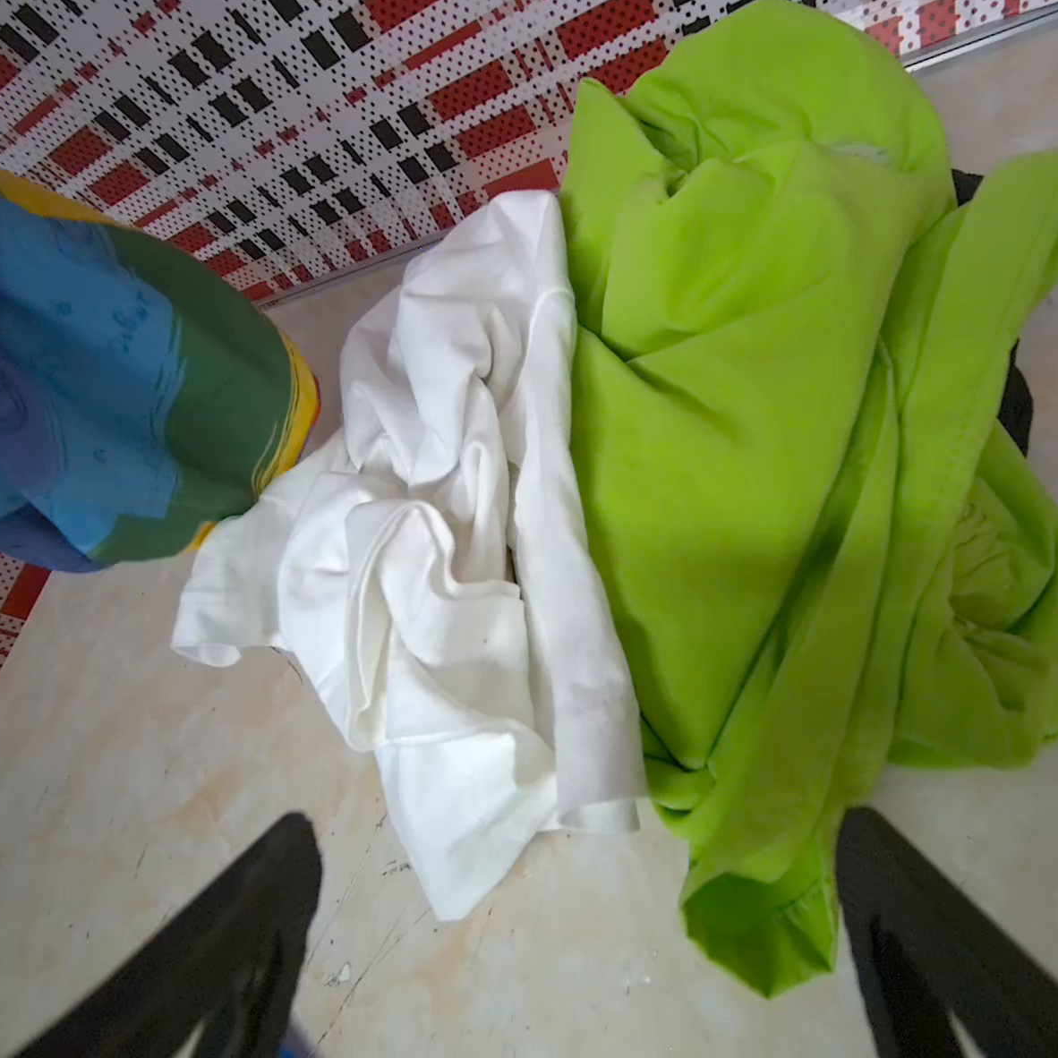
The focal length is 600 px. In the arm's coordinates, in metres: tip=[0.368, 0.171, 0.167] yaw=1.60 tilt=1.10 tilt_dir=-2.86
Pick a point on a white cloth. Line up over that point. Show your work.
White cloth: at (468, 671)
Where the gripper would land: (716, 880)
Error right in the picture ≈ -0.077 m
Error up in the picture ≈ 0.061 m
Picture right, in the arm's axes = (cos(yaw), sin(yaw)) = (cos(1.60), sin(1.60)) = (-0.029, 1.000)
Picture up, in the arm's axes = (-sin(yaw), cos(yaw)) = (-1.000, -0.029)
Move = error right × picture right + error up × picture up = -0.077 × (-0.029, 1.000) + 0.061 × (-1.000, -0.029) = (-0.059, -0.079) m
Goal = tip + move = (0.368, 0.171) + (-0.059, -0.079) = (0.309, 0.092) m
Length of the move = √((-0.059)² + (-0.079)²) = 0.099 m
Already lined up (within 0.02 m)? 0.099 ≥ 0.02, so no
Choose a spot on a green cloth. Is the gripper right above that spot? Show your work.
Green cloth: at (826, 523)
Where the gripper would land: (716, 880)
Error right in the picture ≈ 0.048 m
Error up in the picture ≈ 0.078 m
Picture right, in the arm's axes = (cos(yaw), sin(yaw)) = (cos(1.60), sin(1.60)) = (-0.029, 1.000)
Picture up, in the arm's axes = (-sin(yaw), cos(yaw)) = (-1.000, -0.029)
Move = error right × picture right + error up × picture up = 0.048 × (-0.029, 1.000) + 0.078 × (-1.000, -0.029) = (-0.079, 0.046) m
Goal = tip + move = (0.368, 0.171) + (-0.079, 0.046) = (0.289, 0.217) m
Length of the move = √((-0.079)² + 0.046²) = 0.091 m
Lined up (within 0.02 m)? 0.091 ≥ 0.02, so no
